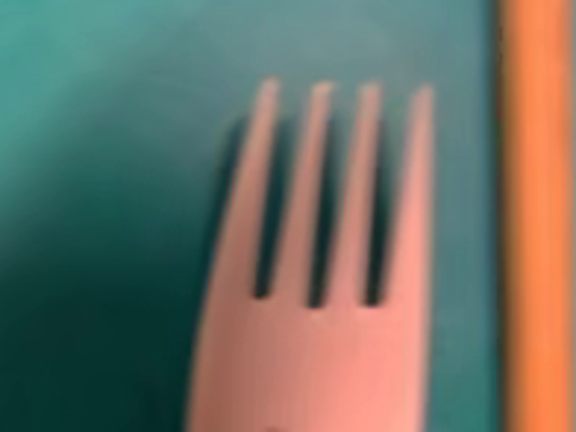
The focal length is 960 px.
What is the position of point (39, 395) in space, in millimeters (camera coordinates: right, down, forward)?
(-29, 21, 108)

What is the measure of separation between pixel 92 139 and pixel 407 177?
36mm

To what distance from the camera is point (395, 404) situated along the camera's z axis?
10.9 cm

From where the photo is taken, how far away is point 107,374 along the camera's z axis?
0.109m

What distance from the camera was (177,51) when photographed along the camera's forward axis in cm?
11.1

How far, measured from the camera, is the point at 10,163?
0.357ft

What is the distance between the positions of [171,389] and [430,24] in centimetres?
5.0

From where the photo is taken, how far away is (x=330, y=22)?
11.3cm

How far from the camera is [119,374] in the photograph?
0.109 metres

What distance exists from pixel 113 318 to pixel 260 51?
35mm

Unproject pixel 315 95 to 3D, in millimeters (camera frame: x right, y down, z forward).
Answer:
(3, -13, 112)

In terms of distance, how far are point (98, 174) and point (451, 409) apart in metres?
0.048

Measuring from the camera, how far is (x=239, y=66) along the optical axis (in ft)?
0.366

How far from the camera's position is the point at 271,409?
0.347 feet

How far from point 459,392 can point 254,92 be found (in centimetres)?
4.1

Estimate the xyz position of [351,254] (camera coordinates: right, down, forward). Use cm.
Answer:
(0.7, 0.4, 11.0)

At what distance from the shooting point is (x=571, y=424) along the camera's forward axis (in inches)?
4.39
